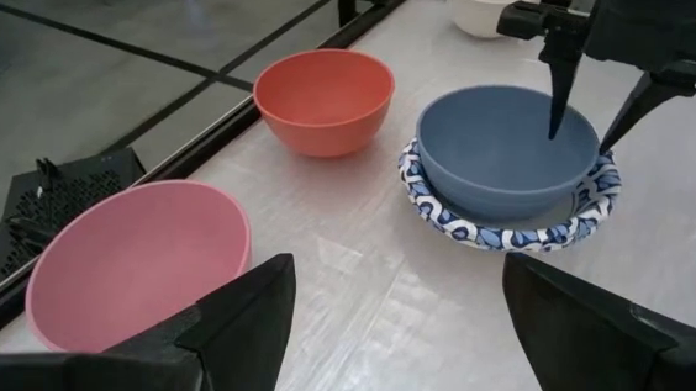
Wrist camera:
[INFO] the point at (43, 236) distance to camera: 35.4 centimetres
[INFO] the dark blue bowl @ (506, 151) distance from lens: 41.2 centimetres
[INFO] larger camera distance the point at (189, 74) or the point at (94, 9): the point at (94, 9)
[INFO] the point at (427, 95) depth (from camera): 54.1 centimetres
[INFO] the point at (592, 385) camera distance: 6.9 centimetres
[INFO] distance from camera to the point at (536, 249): 30.1 centimetres
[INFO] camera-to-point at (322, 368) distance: 29.4 centimetres
